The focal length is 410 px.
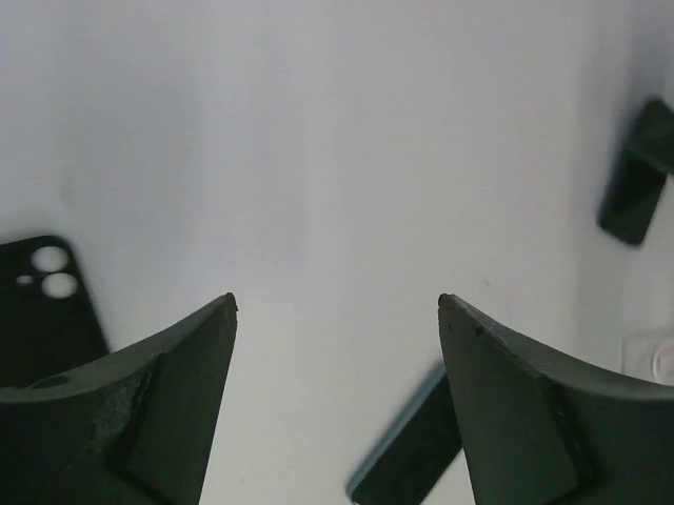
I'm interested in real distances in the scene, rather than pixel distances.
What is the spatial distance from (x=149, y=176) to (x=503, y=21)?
328 millimetres

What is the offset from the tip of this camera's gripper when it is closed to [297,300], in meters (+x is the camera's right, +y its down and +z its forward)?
(-0.031, 0.017, 0.169)

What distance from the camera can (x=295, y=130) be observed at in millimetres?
309

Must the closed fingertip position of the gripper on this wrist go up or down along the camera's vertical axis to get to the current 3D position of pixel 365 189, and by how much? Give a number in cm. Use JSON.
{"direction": "up", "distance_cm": 7.1}

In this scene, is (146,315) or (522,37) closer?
(146,315)

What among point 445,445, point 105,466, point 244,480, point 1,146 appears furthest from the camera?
point 445,445

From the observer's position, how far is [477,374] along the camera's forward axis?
0.11 meters

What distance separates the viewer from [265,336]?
0.31 meters

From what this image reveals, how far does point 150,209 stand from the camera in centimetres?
27.8

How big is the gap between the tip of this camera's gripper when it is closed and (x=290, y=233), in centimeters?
17.1

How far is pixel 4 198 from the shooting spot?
0.819 feet

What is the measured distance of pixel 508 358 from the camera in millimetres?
88

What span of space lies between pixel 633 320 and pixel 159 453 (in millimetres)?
510

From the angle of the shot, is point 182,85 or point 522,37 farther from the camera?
point 522,37

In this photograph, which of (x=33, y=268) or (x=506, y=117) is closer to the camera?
(x=33, y=268)

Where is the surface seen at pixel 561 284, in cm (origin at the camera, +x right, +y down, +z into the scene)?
(22.1, 2.9, 40.8)

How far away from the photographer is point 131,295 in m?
0.28

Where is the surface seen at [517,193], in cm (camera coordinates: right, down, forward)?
(16.5, -5.8, 38.2)

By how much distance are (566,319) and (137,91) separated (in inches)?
16.81

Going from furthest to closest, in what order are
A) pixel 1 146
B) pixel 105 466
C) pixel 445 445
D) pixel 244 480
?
pixel 445 445, pixel 244 480, pixel 1 146, pixel 105 466

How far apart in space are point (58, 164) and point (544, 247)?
405mm

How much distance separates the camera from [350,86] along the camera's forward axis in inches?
12.61

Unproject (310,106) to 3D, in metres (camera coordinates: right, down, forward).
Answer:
(-0.023, -0.113, 0.311)

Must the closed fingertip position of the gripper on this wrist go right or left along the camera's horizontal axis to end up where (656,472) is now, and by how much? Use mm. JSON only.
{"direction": "right", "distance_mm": 42}

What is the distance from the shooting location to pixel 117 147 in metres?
0.27

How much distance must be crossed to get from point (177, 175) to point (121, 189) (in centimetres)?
3.7

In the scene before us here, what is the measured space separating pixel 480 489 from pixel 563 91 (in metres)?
0.40
